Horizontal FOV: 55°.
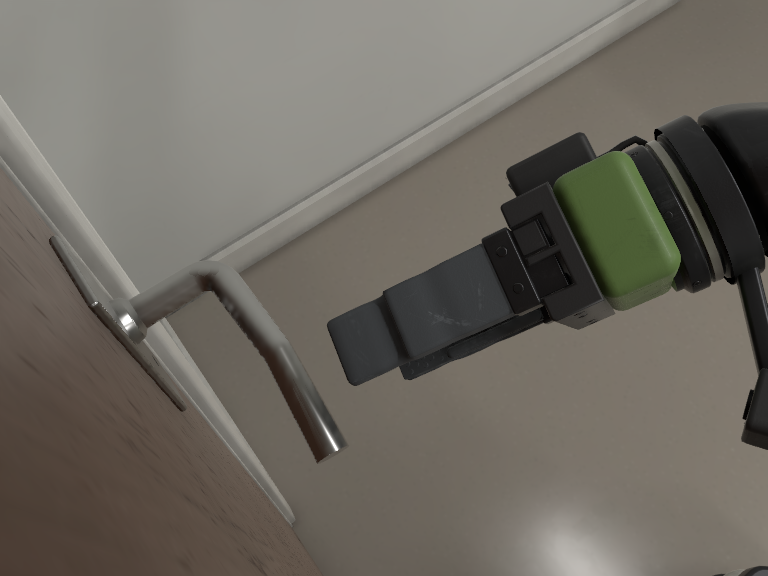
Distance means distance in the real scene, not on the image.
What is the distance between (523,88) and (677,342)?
0.67 m

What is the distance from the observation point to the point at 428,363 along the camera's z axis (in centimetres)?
36.1

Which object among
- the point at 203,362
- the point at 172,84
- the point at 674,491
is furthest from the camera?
the point at 203,362

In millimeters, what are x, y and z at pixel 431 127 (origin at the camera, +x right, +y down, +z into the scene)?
(102, -345, 1574)

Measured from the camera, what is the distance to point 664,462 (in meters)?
1.35

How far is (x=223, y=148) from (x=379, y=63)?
12.68 inches

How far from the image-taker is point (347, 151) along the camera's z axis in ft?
4.79

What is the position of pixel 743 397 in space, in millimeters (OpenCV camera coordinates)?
(687, 209, 1399)

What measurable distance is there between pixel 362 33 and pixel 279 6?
196 millimetres

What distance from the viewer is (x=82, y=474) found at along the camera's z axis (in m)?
0.12

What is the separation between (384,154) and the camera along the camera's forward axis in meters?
1.54

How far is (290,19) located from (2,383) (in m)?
1.07

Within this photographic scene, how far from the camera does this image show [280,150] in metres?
1.32

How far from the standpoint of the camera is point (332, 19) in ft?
3.77

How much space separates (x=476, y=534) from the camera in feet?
4.24

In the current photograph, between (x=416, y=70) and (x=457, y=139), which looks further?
(x=457, y=139)

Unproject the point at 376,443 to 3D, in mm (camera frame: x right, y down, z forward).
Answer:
(-14, 290, 1366)

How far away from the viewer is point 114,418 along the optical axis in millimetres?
187

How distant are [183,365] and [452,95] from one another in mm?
1101

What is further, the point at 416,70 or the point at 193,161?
the point at 416,70

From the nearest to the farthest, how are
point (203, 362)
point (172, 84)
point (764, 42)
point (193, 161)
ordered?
point (172, 84), point (193, 161), point (203, 362), point (764, 42)

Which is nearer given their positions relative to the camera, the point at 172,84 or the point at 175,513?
the point at 175,513

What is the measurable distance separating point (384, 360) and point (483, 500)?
3.616ft
